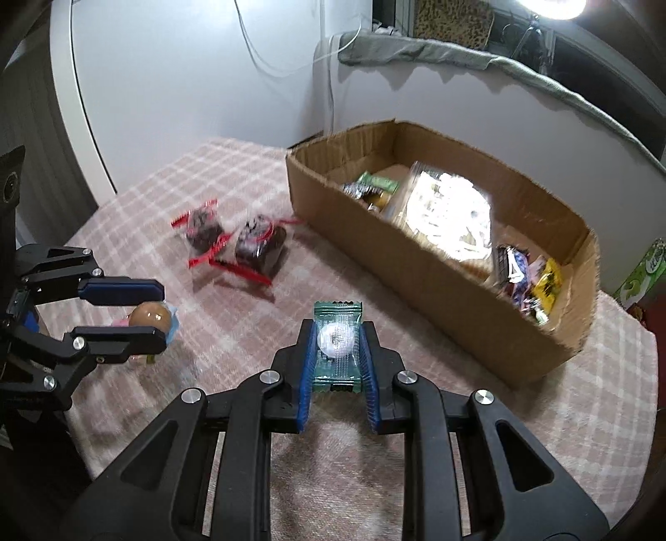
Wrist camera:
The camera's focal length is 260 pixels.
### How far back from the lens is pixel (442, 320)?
15.5 cm.

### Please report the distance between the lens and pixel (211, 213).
20.8 cm.

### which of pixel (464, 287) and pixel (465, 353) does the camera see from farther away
Pixel (465, 353).

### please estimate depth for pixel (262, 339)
16.3 cm.

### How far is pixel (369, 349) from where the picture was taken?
9.8 cm.

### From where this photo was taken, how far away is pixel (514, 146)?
45.8 cm.

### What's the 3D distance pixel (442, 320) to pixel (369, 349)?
8.1 cm.

